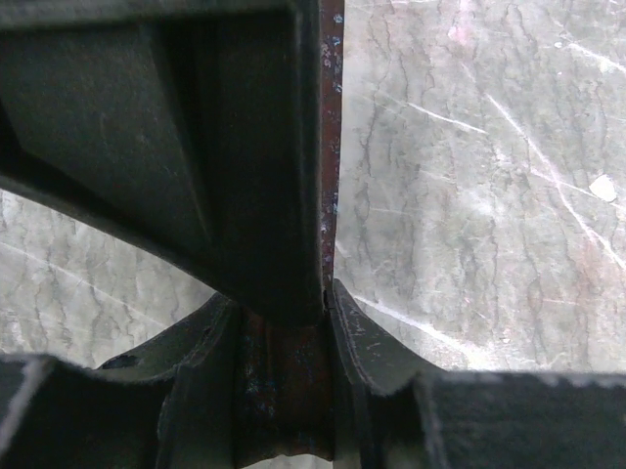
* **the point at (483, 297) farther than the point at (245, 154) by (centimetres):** 8.2
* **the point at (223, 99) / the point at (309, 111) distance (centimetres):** 1.4
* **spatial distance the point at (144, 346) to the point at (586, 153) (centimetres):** 16.8
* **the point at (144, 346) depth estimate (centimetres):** 8.5
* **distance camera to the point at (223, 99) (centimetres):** 6.7
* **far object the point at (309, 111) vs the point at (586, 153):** point at (586, 153)
